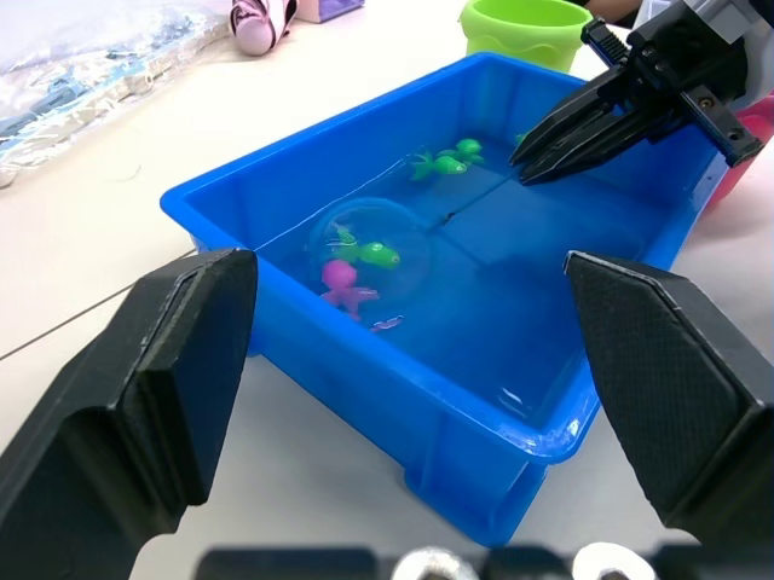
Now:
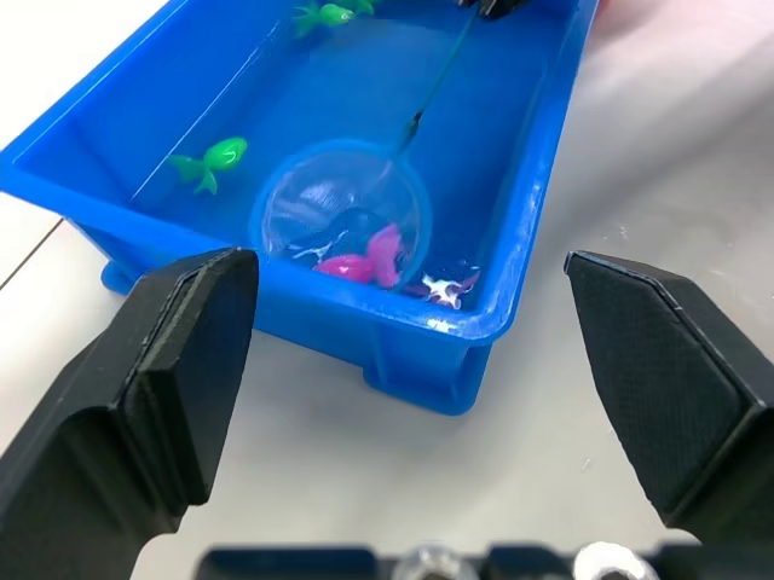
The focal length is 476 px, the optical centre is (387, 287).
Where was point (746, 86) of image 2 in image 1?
out of view
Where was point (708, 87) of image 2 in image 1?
out of view
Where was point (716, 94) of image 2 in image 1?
out of view
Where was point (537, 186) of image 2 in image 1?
hidden
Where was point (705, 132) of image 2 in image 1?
out of view
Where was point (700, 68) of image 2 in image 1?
out of view
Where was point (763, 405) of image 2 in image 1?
on the gripper
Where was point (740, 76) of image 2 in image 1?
out of view
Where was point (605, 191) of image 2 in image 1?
hidden
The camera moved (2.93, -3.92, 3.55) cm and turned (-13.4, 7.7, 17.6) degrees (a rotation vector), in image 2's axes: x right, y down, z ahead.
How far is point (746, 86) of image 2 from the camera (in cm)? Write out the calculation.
Same point in image 1: out of view, so can't triangulate
Estimated depth ≈ 31.0 cm
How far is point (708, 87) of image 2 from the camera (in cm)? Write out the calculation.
Same point in image 1: out of view, so can't triangulate
Estimated depth ≈ 31.1 cm
